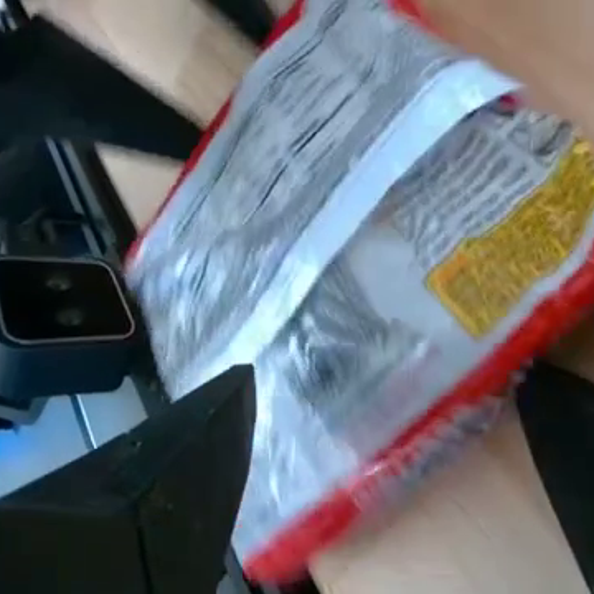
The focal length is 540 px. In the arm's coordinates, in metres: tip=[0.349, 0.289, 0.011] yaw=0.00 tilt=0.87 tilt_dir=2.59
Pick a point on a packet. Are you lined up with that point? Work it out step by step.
Packet: pixel (381, 281)
Going straight down, the gripper lands at: (422, 386)
Error right in the image ≈ 0.002 m
Error up in the image ≈ 0.021 m
Image right, in the arm's axes = (cos(yaw), sin(yaw)) = (cos(0.00), sin(0.00)) = (1.000, 0.000)
Image up, in the arm's axes = (-sin(yaw), cos(yaw)) = (0.000, 1.000)
Move = error right × image right + error up × image up = 0.002 × (1.000, 0.000) + 0.021 × (0.000, 1.000) = (0.002, 0.021) m
Goal = tip + move = (0.349, 0.289) + (0.002, 0.021) = (0.351, 0.310) m
Distance to move = √(0.002² + 0.021²) = 0.021 m
Lined up (within 0.02 m)? 0.021 ≥ 0.02, so no
